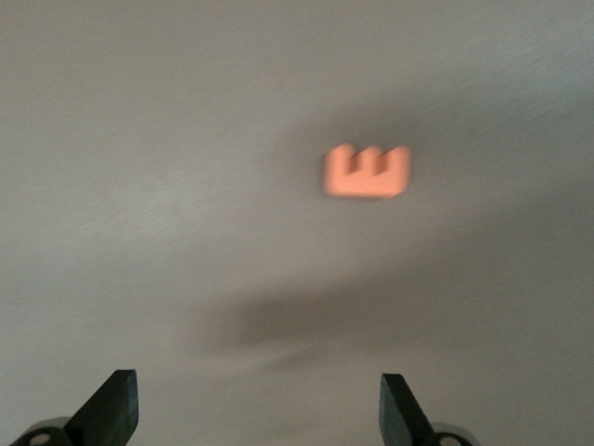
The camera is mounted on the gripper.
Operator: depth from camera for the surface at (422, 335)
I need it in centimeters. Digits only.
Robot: 19.6
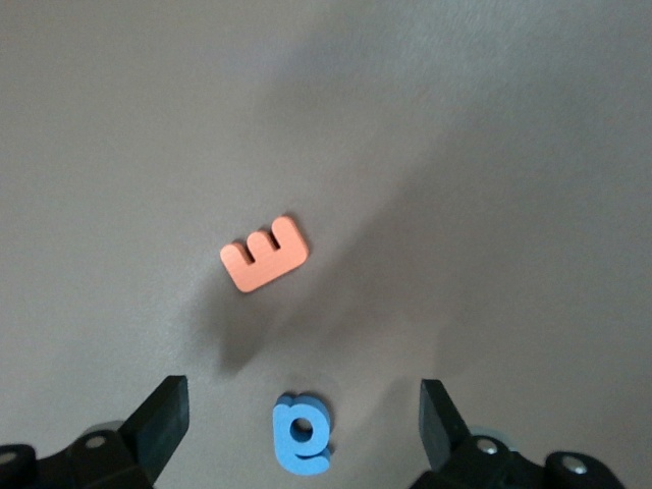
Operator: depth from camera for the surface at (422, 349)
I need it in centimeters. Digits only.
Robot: 16.7
